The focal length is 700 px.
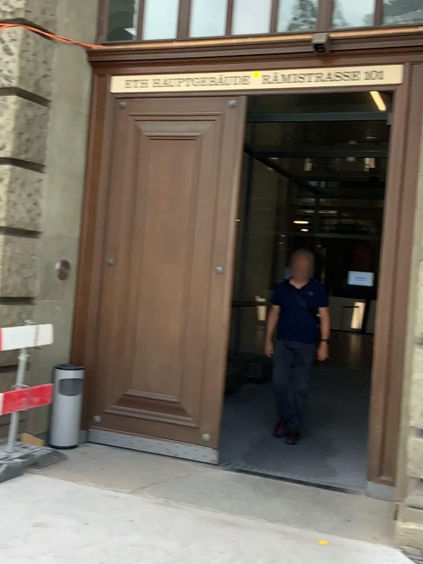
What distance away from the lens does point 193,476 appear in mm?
4786

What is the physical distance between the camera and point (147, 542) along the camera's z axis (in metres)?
3.77

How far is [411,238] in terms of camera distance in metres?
4.31

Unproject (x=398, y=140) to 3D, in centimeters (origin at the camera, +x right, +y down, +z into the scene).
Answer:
(134, -101, 496)

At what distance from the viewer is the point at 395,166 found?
4.93 meters

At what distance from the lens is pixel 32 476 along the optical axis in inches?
183

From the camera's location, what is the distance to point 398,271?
4.69 meters

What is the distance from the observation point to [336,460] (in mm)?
5010

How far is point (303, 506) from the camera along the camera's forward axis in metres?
4.38

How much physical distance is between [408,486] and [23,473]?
248 cm

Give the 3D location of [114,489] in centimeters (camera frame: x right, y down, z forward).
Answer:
(-62, 133, 449)

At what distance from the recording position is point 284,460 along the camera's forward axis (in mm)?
5003

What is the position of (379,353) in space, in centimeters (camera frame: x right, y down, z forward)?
(116, 49, 482)
